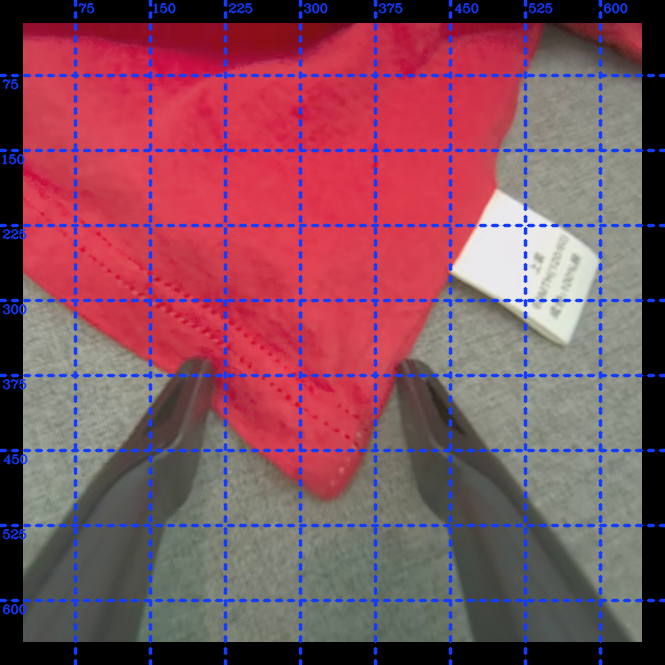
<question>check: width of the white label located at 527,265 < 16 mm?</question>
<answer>No.</answer>
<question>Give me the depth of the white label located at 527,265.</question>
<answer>About 105 mm.</answer>
